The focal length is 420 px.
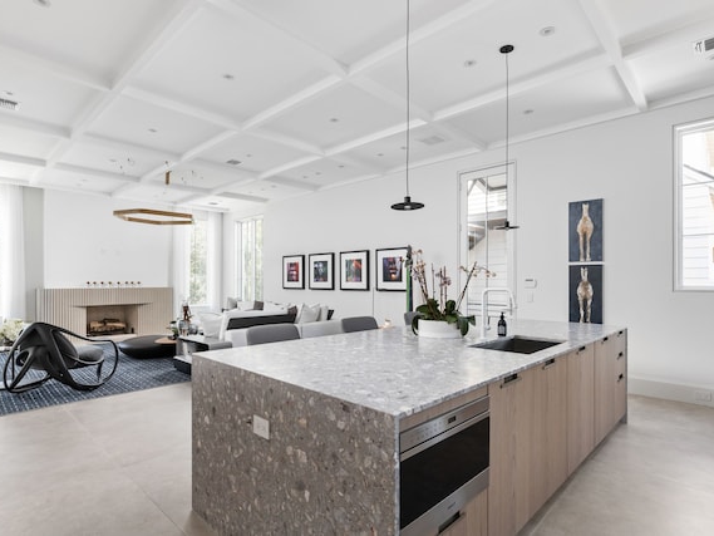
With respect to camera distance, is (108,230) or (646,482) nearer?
(646,482)

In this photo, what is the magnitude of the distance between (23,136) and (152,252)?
4.36m

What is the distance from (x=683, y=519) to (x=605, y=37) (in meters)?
3.20

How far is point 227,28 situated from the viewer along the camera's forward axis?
3.15 metres

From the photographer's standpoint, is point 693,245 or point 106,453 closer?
point 106,453

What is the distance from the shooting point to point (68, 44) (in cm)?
343

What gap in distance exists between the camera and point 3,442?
323 centimetres

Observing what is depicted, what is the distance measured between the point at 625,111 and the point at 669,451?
11.4ft

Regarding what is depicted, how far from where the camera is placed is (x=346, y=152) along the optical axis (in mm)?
6085

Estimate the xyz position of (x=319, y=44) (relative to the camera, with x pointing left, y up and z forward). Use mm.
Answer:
(299, 1786, 3385)

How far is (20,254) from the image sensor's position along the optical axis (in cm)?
789

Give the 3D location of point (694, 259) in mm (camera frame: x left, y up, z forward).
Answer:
(-3464, 90, 4274)

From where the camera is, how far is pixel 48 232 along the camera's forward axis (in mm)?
8274

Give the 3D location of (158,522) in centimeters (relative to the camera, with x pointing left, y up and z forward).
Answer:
(101, -130, 218)

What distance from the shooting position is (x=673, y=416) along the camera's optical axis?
378cm

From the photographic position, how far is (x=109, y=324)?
29.7 feet

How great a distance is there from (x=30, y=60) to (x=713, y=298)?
654 cm

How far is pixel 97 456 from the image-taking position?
2.98 m

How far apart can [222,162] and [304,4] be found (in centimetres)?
427

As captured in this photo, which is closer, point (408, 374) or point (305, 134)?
point (408, 374)

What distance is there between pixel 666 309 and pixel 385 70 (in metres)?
3.75

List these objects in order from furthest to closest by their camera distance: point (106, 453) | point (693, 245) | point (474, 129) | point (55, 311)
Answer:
1. point (55, 311)
2. point (474, 129)
3. point (693, 245)
4. point (106, 453)

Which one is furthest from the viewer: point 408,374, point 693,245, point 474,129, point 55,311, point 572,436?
point 55,311
